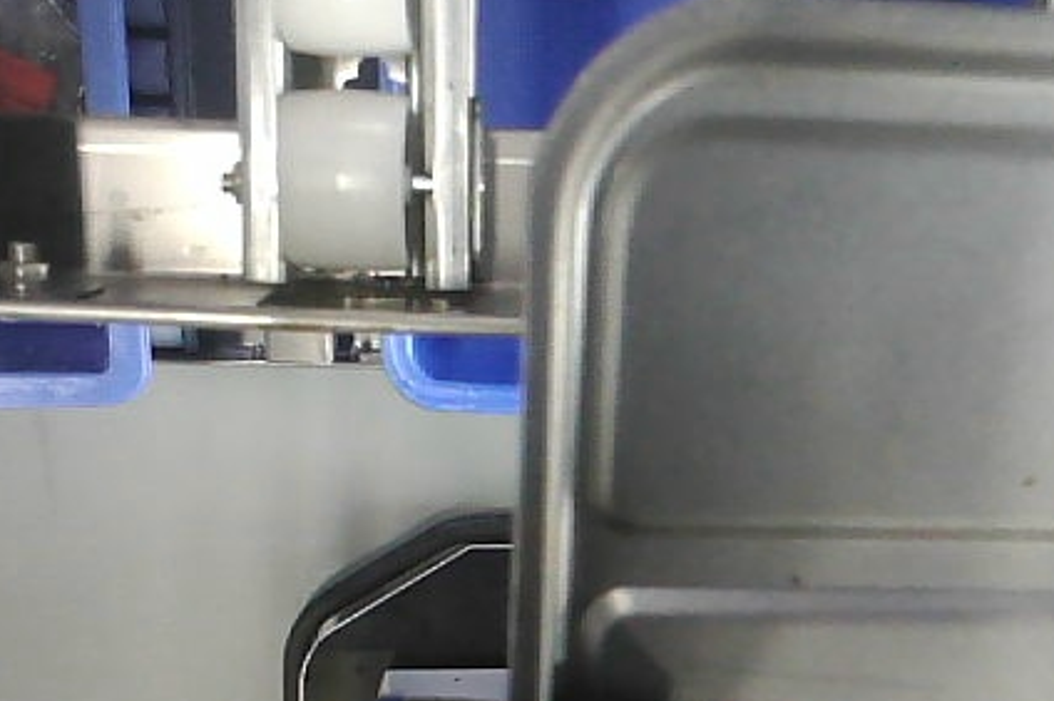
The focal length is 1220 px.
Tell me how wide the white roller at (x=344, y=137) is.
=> Somewhere near 2.4cm.
